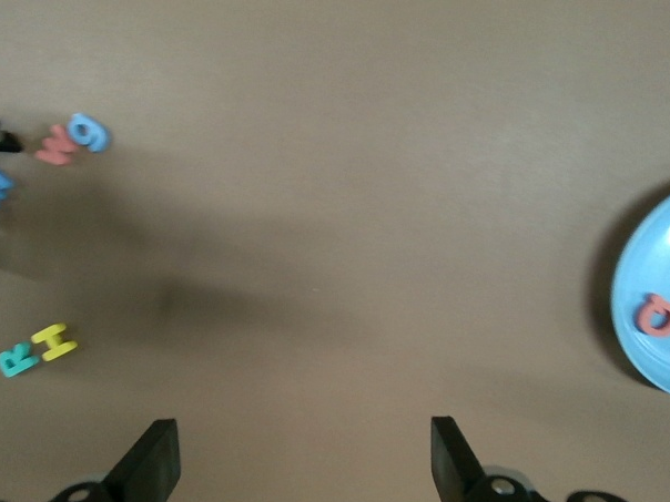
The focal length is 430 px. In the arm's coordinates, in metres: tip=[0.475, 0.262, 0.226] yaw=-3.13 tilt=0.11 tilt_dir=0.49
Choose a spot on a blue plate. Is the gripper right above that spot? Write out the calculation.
Blue plate: at (653, 259)
Spot straight below the gripper: (344, 291)
Gap right in the picture ≈ 0.260 m
Gap up in the picture ≈ 0.030 m
Picture right, in the arm's axes = (cos(yaw), sin(yaw)) = (cos(-3.13), sin(-3.13)) = (-1.000, -0.012)
Picture up, in the arm's axes = (-sin(yaw), cos(yaw)) = (0.012, -1.000)
Move = gap right × picture right + gap up × picture up = 0.260 × (-1.000, -0.012) + 0.030 × (0.012, -1.000) = (-0.260, -0.033) m
New position = tip + move = (0.475, 0.262) + (-0.260, -0.033) = (0.215, 0.229) m
Distance to move = √((-0.260)² + (-0.033)²) = 0.262 m
Lined up (within 0.02 m)? 0.262 ≥ 0.02, so no
